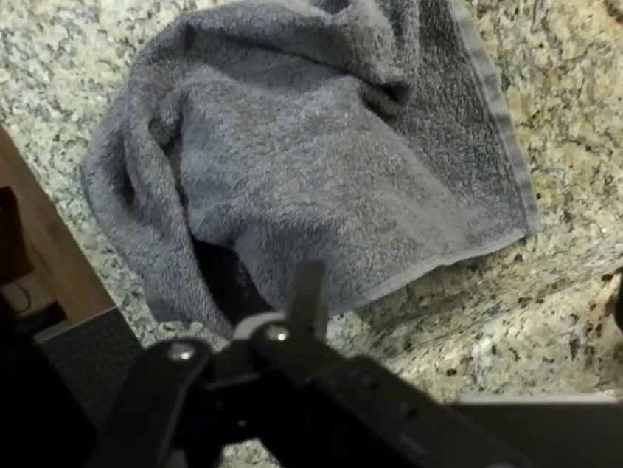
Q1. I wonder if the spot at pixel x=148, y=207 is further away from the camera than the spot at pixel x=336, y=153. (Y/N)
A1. Y

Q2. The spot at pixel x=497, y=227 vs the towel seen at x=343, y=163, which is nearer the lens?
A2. the towel seen at x=343, y=163

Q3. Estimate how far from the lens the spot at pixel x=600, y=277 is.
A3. 36.3 centimetres

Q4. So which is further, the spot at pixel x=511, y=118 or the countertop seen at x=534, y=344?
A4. the spot at pixel x=511, y=118

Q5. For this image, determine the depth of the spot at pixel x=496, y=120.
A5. 43.3 centimetres

